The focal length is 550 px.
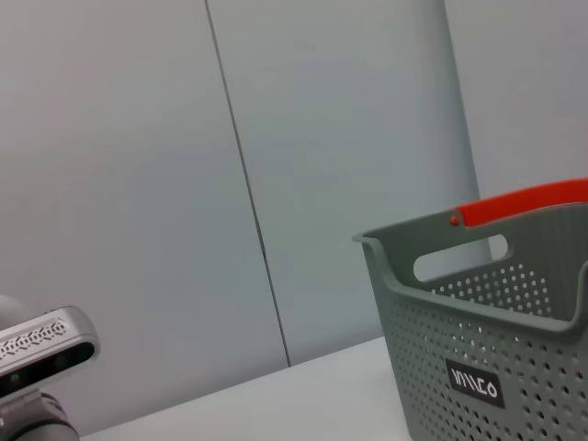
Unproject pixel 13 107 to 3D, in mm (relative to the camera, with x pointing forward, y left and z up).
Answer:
(715, 366, 147)

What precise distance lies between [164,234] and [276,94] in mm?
258

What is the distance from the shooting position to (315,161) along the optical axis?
2.745ft

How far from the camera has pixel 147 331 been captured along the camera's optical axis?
77.4cm

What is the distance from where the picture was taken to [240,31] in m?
0.792

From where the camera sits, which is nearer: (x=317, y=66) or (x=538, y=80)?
(x=538, y=80)

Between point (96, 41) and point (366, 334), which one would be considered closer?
point (96, 41)

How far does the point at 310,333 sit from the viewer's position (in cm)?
84.5

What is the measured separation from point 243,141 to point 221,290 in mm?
219

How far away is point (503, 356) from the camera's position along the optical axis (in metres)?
0.330

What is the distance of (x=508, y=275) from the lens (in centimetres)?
58.5

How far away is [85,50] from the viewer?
736mm

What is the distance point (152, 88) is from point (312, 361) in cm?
44.5

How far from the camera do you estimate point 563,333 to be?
27.4 centimetres

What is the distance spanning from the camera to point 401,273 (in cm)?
54.9

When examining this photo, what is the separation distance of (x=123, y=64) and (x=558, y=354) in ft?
2.146

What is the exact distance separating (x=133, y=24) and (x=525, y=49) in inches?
20.18

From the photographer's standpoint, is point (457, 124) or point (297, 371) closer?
point (297, 371)

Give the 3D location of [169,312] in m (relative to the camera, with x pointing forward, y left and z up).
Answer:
(0.783, 0.184, -0.127)

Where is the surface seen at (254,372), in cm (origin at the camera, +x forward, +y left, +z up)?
(81.9, 6.8, -22.1)

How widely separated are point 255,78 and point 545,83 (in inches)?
15.13
